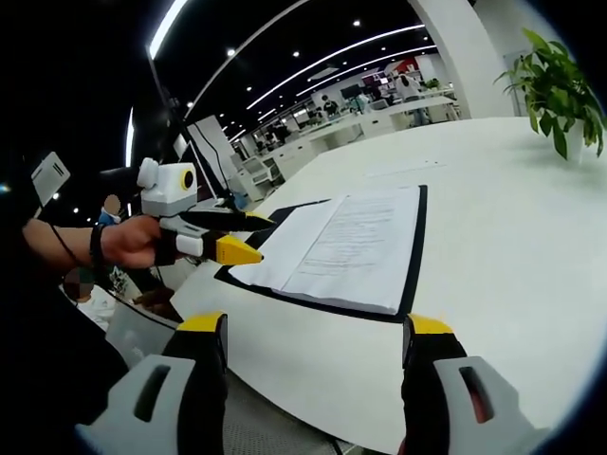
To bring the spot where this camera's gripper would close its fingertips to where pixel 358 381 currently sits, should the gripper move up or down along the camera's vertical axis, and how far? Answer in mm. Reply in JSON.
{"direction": "down", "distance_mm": 89}

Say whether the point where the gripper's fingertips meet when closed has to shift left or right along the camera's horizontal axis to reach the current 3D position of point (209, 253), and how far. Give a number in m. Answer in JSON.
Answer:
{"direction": "left", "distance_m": 0.112}

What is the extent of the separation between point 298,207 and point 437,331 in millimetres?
551

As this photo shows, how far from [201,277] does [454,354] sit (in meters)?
0.627

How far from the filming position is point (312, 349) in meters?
0.215

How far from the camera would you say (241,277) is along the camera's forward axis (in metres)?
0.422

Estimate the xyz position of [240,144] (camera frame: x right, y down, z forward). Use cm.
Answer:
(-197.9, -246.6, 502.2)

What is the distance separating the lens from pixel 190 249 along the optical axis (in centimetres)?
19.1

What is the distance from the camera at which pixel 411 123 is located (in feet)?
12.086

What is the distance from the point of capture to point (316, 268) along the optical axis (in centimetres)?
32.1

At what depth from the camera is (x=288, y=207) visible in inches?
26.03

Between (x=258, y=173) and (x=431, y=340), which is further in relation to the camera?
(x=258, y=173)

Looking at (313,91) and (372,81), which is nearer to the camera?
(372,81)

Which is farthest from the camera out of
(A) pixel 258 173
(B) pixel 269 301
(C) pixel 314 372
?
(A) pixel 258 173

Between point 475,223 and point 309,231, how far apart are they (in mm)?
331

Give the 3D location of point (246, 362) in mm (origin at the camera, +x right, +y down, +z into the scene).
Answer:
(-92, 185, 231)

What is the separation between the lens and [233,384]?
201mm

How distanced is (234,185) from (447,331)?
4630 mm

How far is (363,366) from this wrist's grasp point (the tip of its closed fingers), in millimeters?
103

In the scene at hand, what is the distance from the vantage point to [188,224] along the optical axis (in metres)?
0.207

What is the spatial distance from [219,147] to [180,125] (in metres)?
4.241

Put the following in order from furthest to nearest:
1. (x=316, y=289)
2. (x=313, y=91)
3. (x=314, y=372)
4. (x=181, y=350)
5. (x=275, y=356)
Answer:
(x=313, y=91), (x=316, y=289), (x=275, y=356), (x=314, y=372), (x=181, y=350)

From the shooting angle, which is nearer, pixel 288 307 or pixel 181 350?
pixel 181 350

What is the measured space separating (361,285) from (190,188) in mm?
261

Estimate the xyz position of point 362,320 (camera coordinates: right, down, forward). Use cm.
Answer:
(6.2, 10.6, 21.8)

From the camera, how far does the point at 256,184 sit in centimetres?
350.4

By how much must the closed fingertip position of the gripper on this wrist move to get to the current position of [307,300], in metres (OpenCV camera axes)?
(-0.009, 0.040, 0.160)
